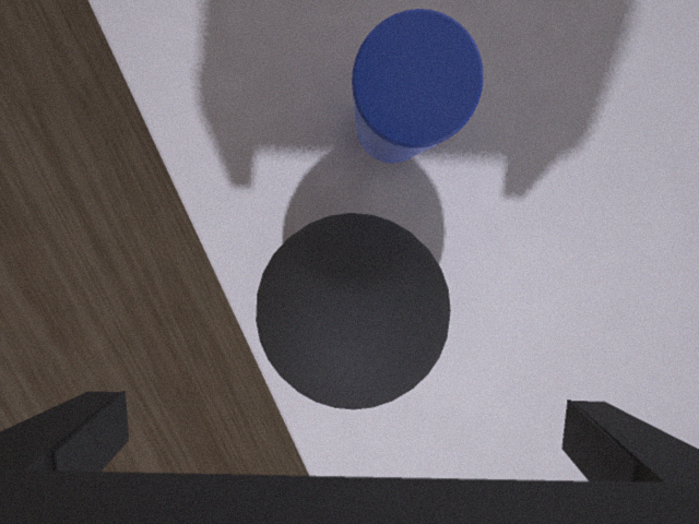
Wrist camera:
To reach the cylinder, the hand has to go right.
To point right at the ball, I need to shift 0.002 m to the right and 0.020 m up.
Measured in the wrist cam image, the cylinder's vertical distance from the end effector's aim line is 0.080 m up.
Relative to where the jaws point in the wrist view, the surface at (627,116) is 0.086 m up.
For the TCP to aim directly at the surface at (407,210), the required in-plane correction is 0.027 m to the right and 0.047 m up.
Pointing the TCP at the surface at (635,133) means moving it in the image up.
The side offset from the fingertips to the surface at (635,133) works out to 0.122 m to the right.
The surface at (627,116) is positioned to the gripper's right.
